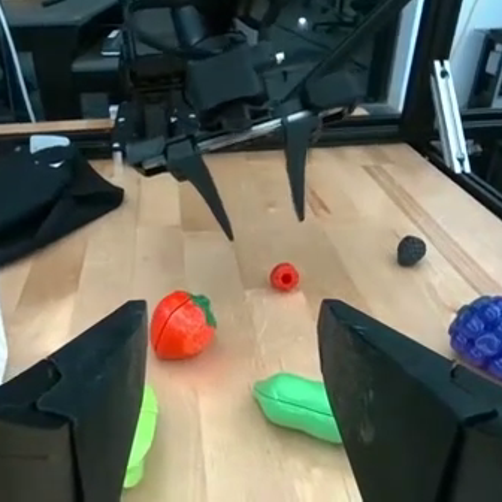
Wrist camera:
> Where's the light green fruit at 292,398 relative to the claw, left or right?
Right.
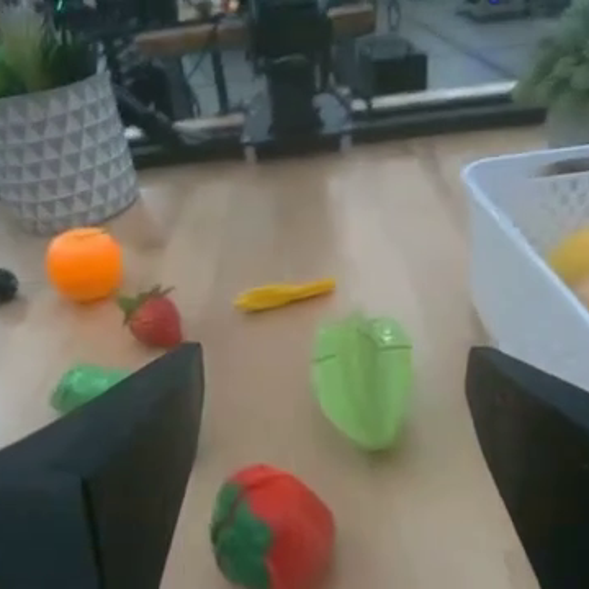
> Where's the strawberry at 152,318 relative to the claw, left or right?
Left.
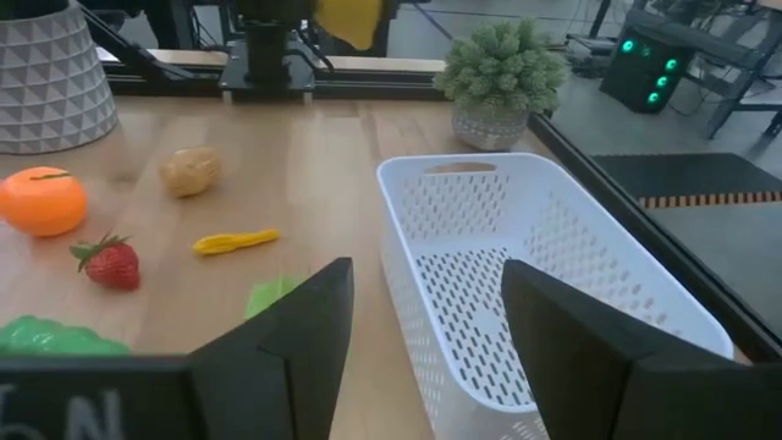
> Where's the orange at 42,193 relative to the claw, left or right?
Left.
